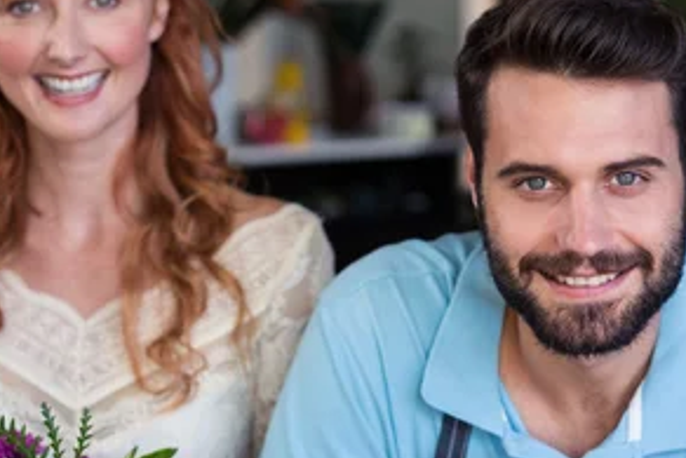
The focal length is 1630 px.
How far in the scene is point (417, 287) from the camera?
1.82 m

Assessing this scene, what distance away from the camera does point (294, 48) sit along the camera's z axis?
10.1 metres

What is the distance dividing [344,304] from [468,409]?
0.19 m

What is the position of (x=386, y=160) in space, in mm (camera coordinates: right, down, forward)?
(201, -314, 7519)

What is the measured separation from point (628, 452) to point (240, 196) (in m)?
0.65

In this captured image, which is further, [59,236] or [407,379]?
[59,236]

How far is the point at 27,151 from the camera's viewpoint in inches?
83.6

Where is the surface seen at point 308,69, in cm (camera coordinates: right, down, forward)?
(-21, -98, 1008)

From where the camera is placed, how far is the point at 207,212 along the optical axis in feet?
6.67

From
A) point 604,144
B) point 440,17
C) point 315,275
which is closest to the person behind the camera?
point 604,144

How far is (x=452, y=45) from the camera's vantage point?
9187 millimetres

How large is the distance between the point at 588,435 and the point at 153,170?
0.67 metres

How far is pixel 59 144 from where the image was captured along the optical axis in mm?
2033

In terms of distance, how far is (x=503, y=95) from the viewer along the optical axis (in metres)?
1.59

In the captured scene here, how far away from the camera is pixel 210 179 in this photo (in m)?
2.09

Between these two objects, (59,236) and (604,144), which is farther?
(59,236)

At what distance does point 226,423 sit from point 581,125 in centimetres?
62

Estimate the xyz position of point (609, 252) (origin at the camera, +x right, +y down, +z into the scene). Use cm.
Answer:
(26, 2, 155)

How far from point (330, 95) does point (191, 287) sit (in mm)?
5829

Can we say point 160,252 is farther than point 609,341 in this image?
Yes

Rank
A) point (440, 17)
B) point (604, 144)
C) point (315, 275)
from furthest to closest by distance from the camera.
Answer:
point (440, 17)
point (315, 275)
point (604, 144)

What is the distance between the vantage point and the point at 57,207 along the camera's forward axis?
2071mm

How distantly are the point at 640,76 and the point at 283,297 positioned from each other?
59cm
